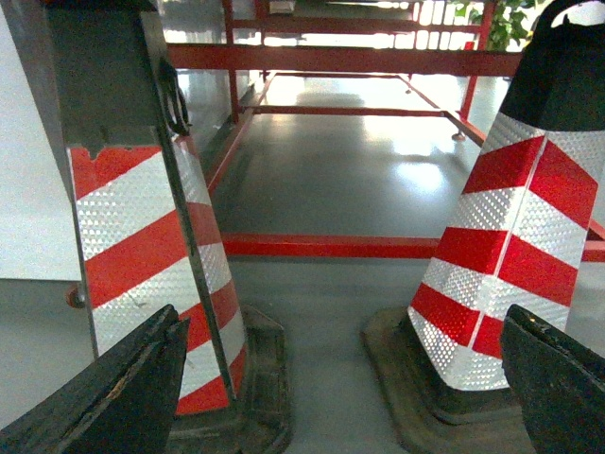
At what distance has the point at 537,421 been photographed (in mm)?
92

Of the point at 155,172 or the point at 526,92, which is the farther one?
the point at 526,92

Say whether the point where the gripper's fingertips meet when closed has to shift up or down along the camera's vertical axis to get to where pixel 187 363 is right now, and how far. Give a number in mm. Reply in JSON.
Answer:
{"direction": "down", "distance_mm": 155}

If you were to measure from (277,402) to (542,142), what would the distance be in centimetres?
55.5

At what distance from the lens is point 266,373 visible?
2.268 feet

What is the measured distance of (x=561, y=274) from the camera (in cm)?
55.5

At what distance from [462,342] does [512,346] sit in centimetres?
54.6

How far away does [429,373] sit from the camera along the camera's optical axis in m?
0.67

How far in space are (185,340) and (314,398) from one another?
2.214ft

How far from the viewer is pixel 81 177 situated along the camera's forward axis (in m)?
0.41

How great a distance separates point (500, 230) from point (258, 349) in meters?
0.47

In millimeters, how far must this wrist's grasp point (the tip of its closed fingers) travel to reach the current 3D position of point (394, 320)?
794

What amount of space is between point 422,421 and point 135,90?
65.2 centimetres

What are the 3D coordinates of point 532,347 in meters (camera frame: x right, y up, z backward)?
(0.051, -0.026, -0.087)

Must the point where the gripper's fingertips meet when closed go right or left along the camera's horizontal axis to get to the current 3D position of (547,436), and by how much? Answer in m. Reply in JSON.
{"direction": "right", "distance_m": 0.045}

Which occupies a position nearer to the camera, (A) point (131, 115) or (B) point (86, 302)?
(A) point (131, 115)

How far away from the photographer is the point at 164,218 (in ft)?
1.44

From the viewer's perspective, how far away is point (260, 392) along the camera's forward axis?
65.3 cm

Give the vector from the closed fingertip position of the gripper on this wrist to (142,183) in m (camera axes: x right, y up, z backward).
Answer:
(-0.194, 0.081, -0.320)

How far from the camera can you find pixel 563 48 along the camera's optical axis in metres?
0.44

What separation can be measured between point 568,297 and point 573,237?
10.1 cm

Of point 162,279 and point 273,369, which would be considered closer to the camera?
point 162,279

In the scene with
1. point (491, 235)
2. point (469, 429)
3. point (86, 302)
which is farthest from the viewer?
point (469, 429)

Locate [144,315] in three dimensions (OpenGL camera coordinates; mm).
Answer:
(-213, -101, -487)

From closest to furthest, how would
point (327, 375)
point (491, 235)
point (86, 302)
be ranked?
point (86, 302)
point (491, 235)
point (327, 375)

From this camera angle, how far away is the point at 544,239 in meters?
0.52

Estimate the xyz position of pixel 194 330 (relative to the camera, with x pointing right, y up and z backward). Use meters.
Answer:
(-0.156, -0.126, -0.511)
